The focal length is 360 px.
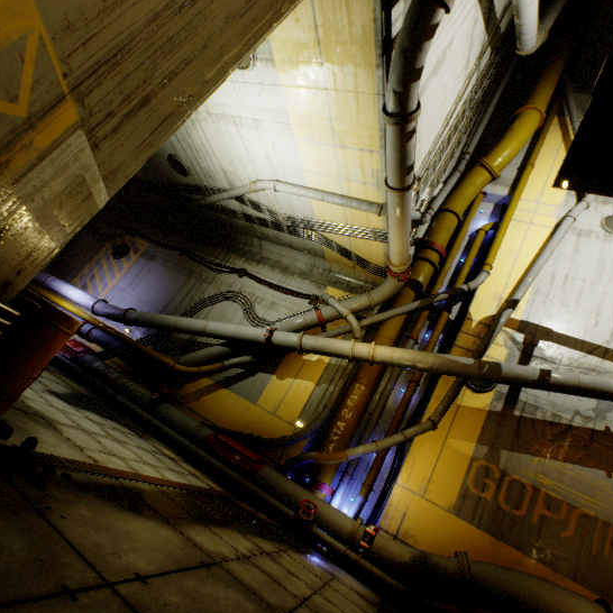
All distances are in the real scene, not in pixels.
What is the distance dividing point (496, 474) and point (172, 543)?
7817 mm

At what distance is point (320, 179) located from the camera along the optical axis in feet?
29.9

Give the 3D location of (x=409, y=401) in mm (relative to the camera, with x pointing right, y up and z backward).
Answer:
(2753, -2566, -9558)

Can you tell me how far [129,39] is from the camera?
2060mm

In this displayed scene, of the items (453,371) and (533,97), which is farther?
(533,97)

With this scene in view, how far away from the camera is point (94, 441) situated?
4838 mm

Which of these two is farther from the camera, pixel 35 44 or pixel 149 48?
pixel 149 48

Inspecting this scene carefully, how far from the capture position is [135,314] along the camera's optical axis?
11508mm

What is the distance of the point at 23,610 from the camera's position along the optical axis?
1482mm

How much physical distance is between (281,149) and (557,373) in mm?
8231

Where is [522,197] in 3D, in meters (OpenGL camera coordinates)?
(7.23, 3.63, -12.26)

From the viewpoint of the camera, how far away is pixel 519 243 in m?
11.3

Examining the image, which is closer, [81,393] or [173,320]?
[81,393]

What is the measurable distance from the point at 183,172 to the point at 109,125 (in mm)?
10628

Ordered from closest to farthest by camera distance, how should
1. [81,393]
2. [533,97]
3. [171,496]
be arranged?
[171,496] → [81,393] → [533,97]

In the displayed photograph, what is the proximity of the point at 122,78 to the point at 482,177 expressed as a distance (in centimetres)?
1270

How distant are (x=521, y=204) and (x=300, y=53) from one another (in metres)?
9.08

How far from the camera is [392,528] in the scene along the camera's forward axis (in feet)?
26.5

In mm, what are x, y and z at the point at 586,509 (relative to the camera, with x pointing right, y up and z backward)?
(5974, -4339, -7542)

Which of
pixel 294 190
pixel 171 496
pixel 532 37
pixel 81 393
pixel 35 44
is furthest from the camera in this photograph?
pixel 532 37

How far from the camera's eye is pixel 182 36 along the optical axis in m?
2.48

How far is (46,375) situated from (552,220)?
1463 centimetres

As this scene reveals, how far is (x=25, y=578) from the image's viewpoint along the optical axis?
5.46ft
